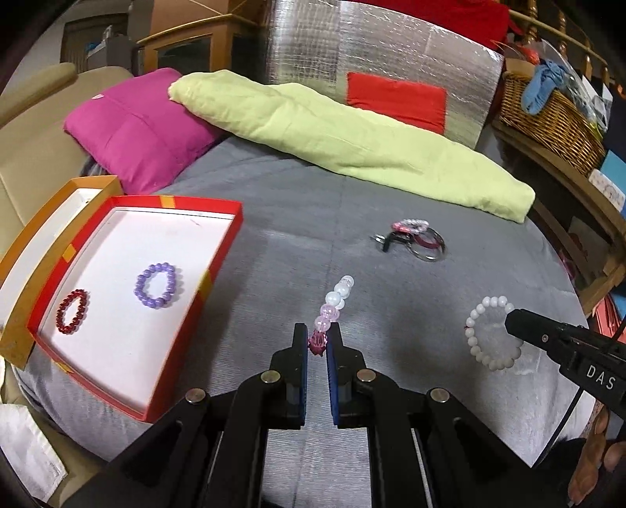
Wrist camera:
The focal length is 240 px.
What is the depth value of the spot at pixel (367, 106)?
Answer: Looks like 29.3 in.
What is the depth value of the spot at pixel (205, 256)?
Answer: Looks like 10.0 in.
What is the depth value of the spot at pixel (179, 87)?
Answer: Looks like 12.9 in.
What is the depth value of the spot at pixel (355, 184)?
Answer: Looks like 16.6 in.
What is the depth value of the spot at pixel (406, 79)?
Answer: Looks like 26.7 in.
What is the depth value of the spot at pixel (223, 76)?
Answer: Looks like 14.2 in.
